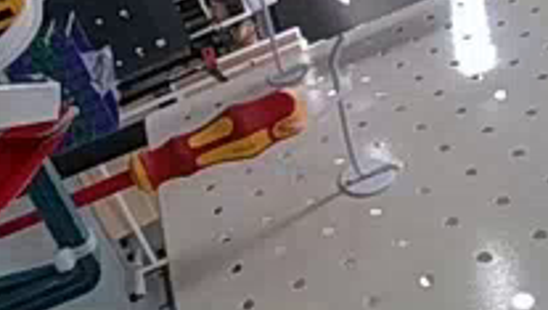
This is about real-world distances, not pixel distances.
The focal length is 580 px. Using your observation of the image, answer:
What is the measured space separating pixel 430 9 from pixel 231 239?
0.303m

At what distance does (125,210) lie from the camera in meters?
2.636

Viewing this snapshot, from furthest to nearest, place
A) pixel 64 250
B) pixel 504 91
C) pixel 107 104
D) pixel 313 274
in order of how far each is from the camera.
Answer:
pixel 107 104 > pixel 504 91 > pixel 313 274 > pixel 64 250

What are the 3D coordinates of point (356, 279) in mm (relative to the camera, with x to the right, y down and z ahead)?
(40, 63, 306)

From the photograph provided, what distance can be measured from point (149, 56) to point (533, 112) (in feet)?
9.825

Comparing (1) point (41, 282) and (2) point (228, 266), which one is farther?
(2) point (228, 266)

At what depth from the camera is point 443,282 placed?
0.290m

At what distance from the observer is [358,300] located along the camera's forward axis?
294 millimetres

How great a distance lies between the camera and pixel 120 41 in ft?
10.040

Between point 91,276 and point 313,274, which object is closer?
point 91,276

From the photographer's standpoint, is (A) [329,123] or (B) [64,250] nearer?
(B) [64,250]

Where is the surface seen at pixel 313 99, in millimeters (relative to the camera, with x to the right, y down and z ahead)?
(30, -45, 463)

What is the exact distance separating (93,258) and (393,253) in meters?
0.160

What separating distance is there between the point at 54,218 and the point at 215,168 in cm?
21.8

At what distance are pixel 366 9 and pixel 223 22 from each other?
1.158 metres

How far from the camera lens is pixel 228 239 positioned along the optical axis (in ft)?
1.190

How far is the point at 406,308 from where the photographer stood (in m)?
0.284

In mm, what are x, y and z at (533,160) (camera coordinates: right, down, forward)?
(142, 2, 341)

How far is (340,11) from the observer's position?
16.281ft

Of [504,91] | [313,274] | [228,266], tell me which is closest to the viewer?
[313,274]

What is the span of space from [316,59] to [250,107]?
216 mm

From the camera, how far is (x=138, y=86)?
3.468m

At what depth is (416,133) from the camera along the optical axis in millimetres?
390
